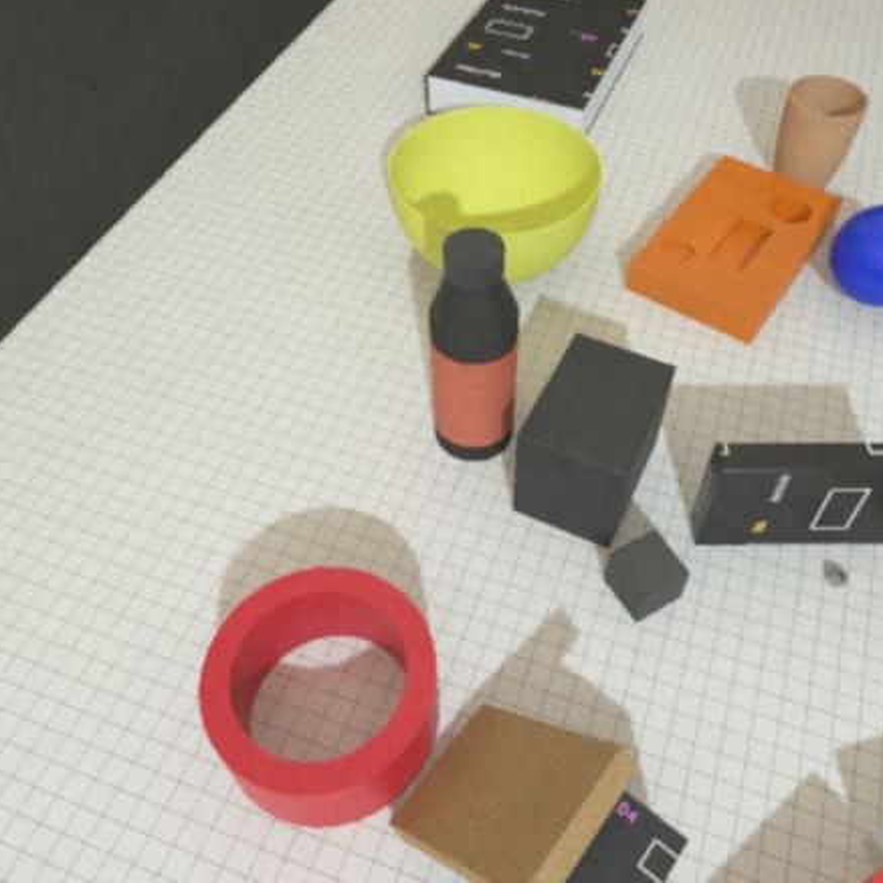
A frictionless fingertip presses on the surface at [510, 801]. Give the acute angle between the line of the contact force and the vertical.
Approximately 45°.
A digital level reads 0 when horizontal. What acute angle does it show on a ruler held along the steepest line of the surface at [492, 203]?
Approximately 43°.
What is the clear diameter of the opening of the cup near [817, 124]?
Approximately 0.052 meters.
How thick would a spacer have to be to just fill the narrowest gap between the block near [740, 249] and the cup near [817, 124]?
Approximately 0.014 meters.
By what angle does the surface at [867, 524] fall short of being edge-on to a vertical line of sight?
Approximately 0°.
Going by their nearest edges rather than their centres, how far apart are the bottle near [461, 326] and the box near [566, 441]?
Approximately 0.020 meters.
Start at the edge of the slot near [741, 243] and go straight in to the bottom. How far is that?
Approximately 0.009 meters.
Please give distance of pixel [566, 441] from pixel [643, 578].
Approximately 0.077 meters.
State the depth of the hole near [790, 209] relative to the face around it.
Approximately 0.014 meters.
